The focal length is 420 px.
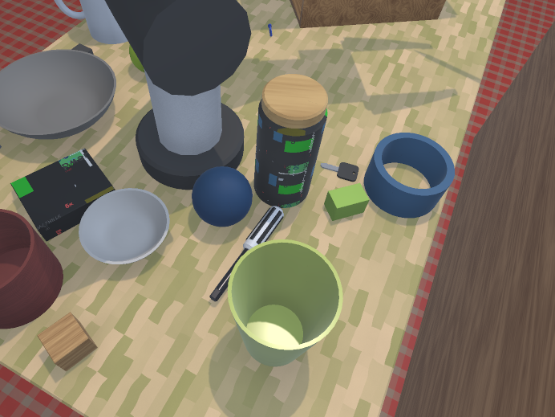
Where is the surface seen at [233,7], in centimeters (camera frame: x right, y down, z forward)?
(-3.6, -16.5, 34.2)

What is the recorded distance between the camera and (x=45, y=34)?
1.634 meters

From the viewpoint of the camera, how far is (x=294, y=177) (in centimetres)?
44.6

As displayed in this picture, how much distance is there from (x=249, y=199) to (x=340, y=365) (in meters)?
0.188

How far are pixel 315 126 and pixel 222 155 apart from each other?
0.141 m

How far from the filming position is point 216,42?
1.180 feet

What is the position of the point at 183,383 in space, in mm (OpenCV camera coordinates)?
(-87, 161, 388)

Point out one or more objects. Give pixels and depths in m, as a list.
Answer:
- key [343, 170]: 0.536 m
- bowl [50, 94]: 0.565 m
- block [66, 341]: 0.368 m

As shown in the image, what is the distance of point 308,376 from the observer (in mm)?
401

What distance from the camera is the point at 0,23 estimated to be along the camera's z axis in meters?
1.647

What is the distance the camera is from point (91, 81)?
1.867ft

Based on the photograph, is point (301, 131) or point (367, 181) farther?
point (367, 181)

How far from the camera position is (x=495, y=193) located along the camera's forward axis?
0.979 meters

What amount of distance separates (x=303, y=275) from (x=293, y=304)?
55 millimetres

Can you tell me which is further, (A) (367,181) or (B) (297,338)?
(A) (367,181)

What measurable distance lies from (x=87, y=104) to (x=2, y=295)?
0.985 feet

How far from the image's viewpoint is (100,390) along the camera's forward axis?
37.9cm

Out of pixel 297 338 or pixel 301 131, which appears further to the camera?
pixel 297 338
